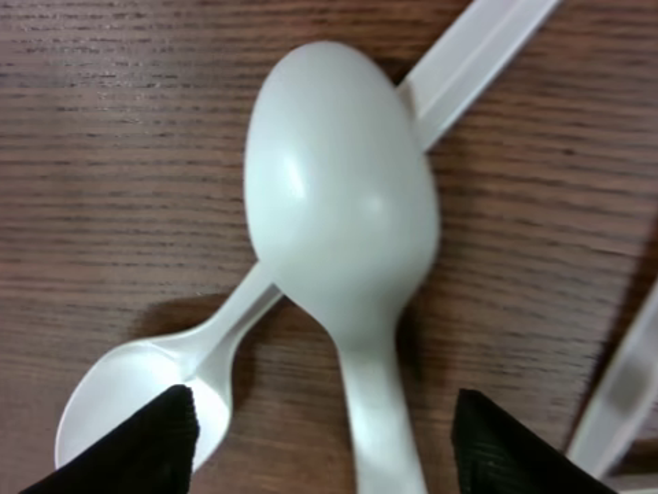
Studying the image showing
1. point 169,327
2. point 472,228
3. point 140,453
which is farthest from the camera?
point 169,327

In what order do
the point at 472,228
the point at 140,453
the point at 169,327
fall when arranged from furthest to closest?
the point at 169,327 > the point at 472,228 > the point at 140,453

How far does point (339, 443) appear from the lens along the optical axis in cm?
11.7

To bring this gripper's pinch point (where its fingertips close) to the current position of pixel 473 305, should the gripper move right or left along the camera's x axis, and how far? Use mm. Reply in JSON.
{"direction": "right", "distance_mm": 33}

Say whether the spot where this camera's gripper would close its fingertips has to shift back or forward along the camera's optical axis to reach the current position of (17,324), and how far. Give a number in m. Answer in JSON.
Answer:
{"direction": "forward", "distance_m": 0.022}

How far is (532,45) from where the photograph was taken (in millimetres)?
76

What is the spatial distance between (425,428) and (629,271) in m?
0.06

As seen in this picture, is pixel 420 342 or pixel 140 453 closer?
pixel 140 453

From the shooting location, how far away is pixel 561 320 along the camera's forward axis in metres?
0.10

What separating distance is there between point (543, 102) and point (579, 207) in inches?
0.85

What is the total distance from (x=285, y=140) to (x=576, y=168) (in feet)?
0.18

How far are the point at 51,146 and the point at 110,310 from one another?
0.136 ft

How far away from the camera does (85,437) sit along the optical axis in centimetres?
11.5

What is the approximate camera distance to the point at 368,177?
7.3cm

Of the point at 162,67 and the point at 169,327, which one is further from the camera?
the point at 169,327

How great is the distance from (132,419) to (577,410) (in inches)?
3.77

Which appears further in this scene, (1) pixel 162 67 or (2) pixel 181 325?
(2) pixel 181 325

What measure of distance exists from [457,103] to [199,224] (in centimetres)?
5.9

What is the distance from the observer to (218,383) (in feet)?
0.35

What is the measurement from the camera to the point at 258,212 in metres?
0.08

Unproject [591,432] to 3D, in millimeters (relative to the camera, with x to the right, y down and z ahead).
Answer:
(61, 43, 104)

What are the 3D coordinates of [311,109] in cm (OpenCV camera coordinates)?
(-0.3, -2.3, 7.3)

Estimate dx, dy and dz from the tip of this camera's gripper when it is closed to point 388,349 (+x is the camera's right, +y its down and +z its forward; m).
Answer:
(0.015, -0.012, 0.005)

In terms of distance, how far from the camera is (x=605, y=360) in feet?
0.32

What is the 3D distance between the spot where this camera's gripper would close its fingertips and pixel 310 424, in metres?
0.03

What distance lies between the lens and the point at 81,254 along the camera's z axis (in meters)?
0.10

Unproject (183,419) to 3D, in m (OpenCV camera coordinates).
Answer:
(-0.029, 0.034, 0.087)
